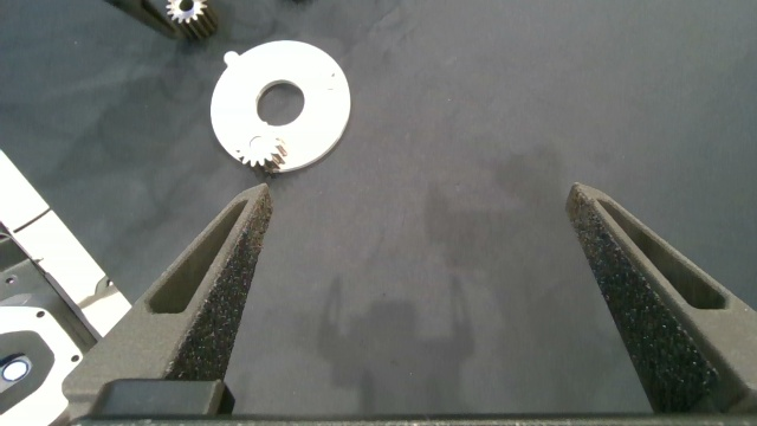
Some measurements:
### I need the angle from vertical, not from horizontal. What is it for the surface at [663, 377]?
1°

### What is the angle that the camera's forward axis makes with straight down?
12°

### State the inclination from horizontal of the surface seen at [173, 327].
40°

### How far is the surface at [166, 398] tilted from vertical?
54°

